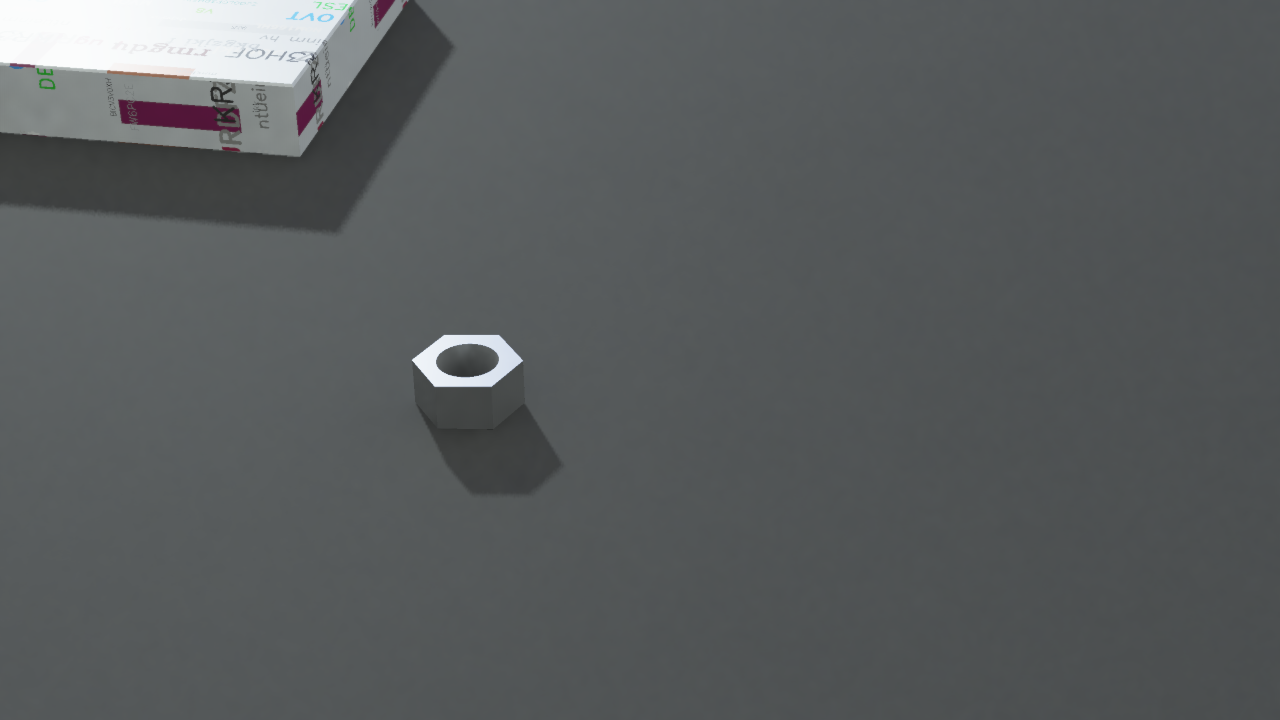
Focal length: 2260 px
Has the nut at 468,381 got more than 60 in of space between it and the camera? (yes/no) -> No
What's the z-distance of the spot at 1075,243 from the camera? Roughly is fine. -> Approx. 27 in
Between the spot at 75,106 and the spot at 48,513, which is at greater depth? -> The spot at 75,106
How far is the nut at 468,381 located from the spot at 889,294? Roughly is fine. -> Approx. 5 in
